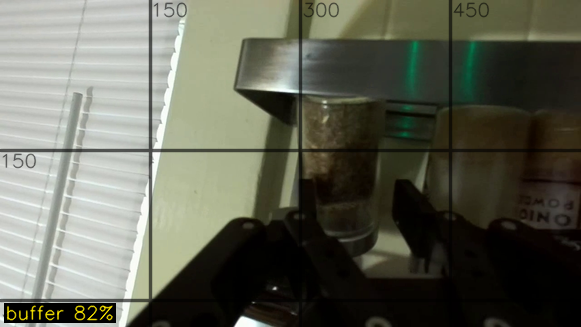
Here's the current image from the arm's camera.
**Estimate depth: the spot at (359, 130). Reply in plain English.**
That's 15.6 cm.

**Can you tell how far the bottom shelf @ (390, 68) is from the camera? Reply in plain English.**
13.6 cm or so.

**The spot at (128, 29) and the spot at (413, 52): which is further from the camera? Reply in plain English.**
Farther: the spot at (128, 29)

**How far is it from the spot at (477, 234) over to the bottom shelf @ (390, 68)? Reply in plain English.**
It comes to 7.2 cm.

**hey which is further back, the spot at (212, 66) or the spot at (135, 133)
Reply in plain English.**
The spot at (135, 133) is more distant.

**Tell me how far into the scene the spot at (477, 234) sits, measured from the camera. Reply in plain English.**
12.0 cm from the camera.

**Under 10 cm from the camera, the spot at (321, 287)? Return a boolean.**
True

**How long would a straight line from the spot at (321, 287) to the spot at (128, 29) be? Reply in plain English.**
Just about 43.5 cm.

